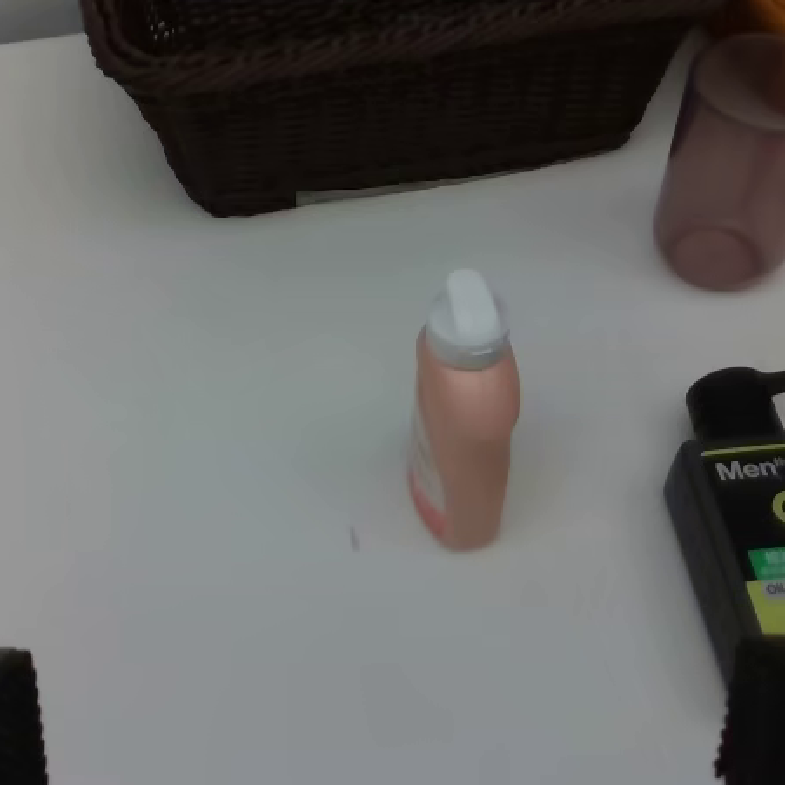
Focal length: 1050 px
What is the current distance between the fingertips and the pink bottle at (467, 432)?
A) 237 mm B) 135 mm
A

